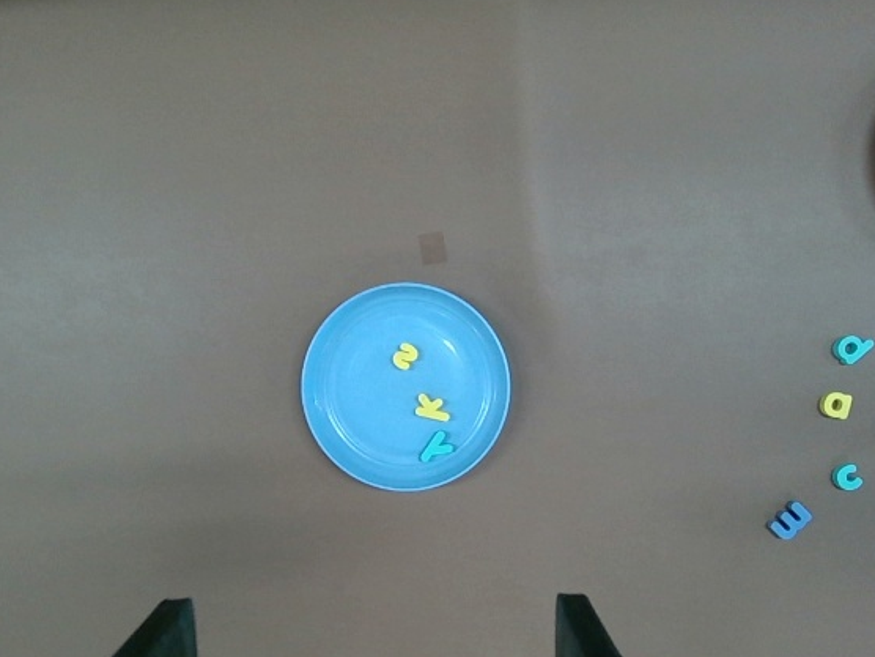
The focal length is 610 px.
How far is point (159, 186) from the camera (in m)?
0.597
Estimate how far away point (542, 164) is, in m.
0.583
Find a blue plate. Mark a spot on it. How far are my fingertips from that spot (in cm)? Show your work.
Where the fingertips would meet: at (379, 608), depth ≈ 16.4 cm
Blue plate: at (365, 382), depth ≈ 59.5 cm
Ahead = object depth − fingertip depth = 59.5 − 16.4 = 43.1 cm
Right of the fingertips ≈ -4.0 cm
Down from the fingertips ≈ -5.7 cm
Total distance = √(ahead² + right² + down²) = √(43.1² + (-4.0)² + (-5.7)²) = 43.7 cm
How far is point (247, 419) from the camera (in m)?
0.608
